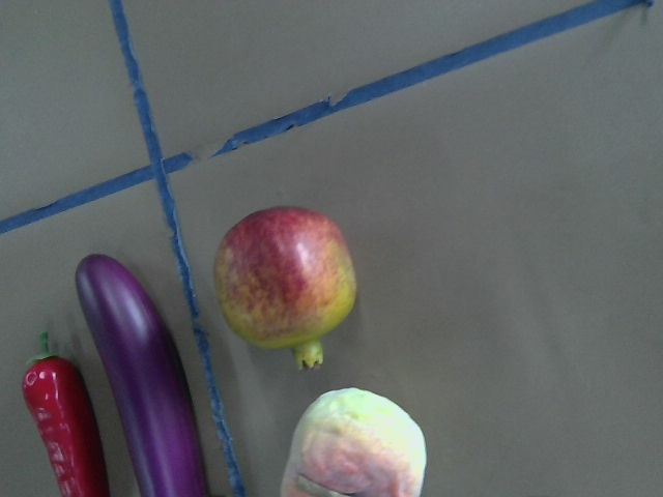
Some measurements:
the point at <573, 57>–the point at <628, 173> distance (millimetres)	70
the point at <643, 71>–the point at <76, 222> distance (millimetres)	372
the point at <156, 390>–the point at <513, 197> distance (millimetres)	243
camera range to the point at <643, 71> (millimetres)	252
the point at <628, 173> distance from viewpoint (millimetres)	254
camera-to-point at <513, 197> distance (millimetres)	269
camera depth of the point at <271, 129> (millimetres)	308
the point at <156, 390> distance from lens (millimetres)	297
